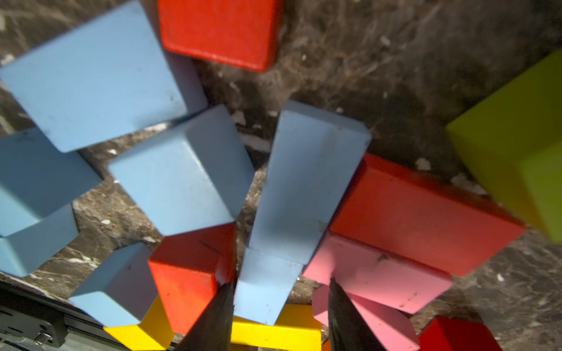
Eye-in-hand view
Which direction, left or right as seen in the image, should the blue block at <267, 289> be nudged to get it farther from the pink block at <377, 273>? Left
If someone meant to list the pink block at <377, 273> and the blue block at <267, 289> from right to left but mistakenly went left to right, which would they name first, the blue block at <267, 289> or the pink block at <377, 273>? The blue block
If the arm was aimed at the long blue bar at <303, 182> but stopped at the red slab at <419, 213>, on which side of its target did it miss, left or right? Right
